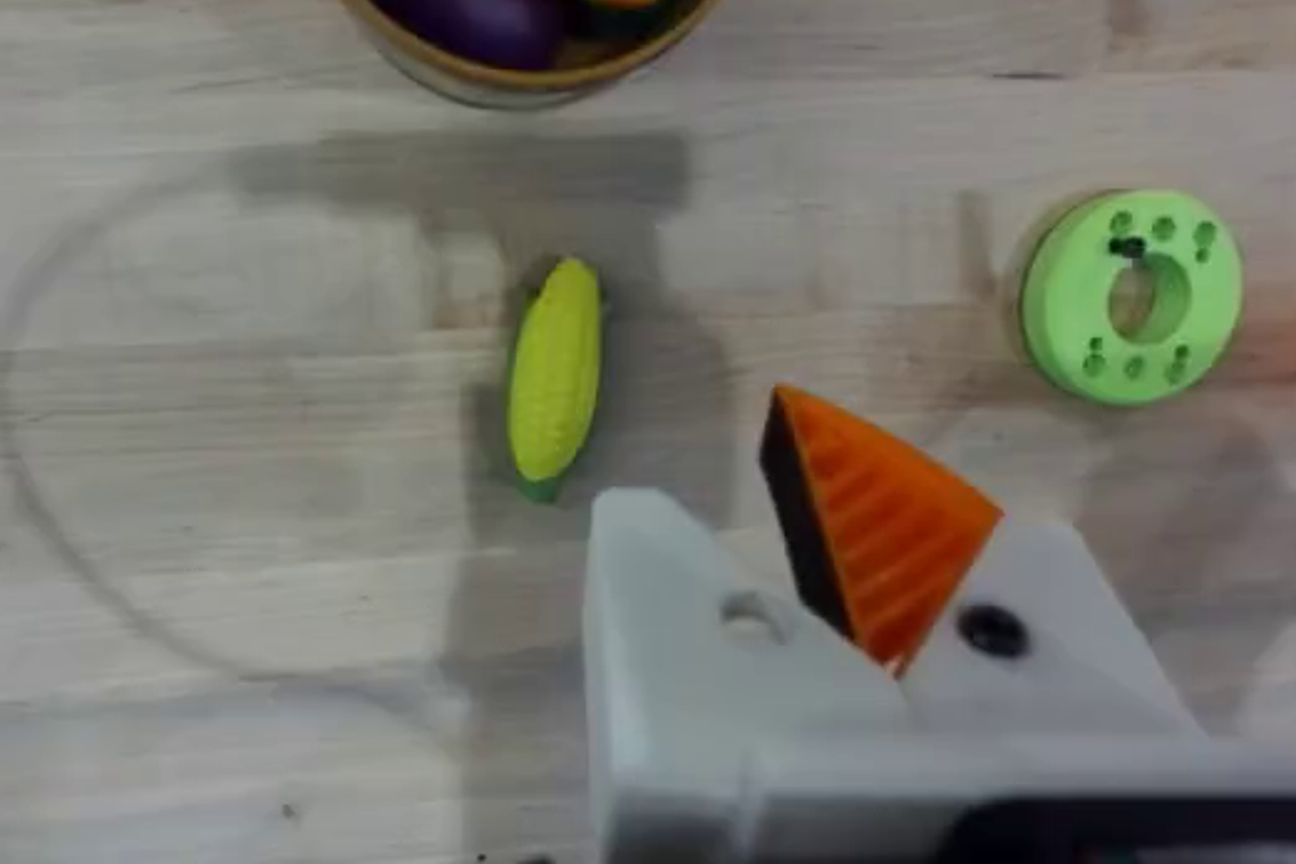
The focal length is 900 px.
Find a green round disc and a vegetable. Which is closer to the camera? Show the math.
Green round disc: at (1155, 232), depth ≈ 38.8 cm
Vegetable: at (475, 11), depth ≈ 29.5 cm
Compare the depths: 29.5 < 38.8
Closer: vegetable
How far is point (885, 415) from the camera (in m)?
0.394
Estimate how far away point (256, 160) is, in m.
0.354
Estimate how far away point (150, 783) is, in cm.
36.2
